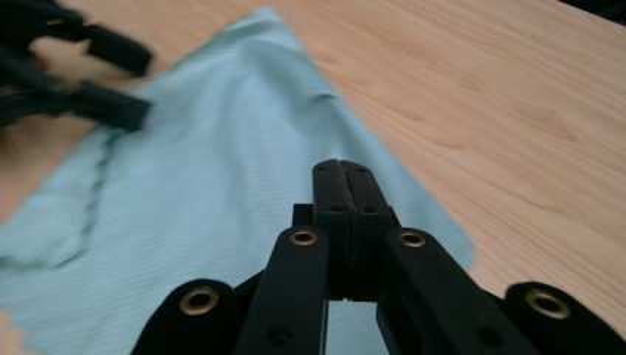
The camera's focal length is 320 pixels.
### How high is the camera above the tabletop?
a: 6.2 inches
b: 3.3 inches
a: 6.2 inches

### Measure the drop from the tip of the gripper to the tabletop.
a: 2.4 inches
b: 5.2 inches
a: 2.4 inches

